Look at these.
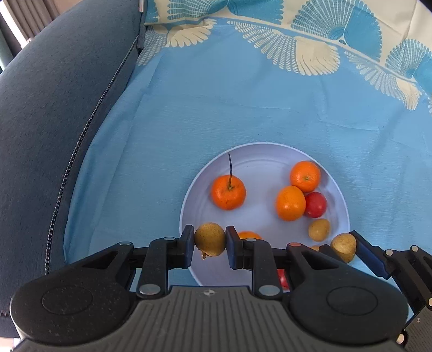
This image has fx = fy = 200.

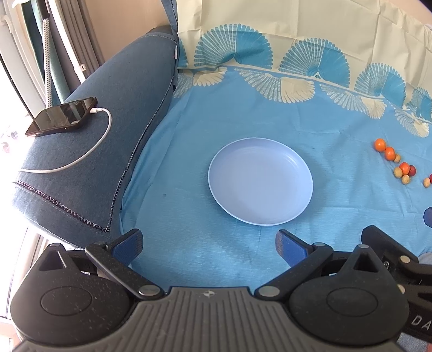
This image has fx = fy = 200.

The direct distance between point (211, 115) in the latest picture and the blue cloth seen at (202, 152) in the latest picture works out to 5 inches.
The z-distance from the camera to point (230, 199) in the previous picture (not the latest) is 8 inches.
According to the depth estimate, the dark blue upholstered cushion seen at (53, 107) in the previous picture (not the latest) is 7 inches from the camera.
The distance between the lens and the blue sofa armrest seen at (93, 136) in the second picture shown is 11 inches.
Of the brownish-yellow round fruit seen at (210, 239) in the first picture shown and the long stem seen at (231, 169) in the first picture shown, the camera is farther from the long stem.
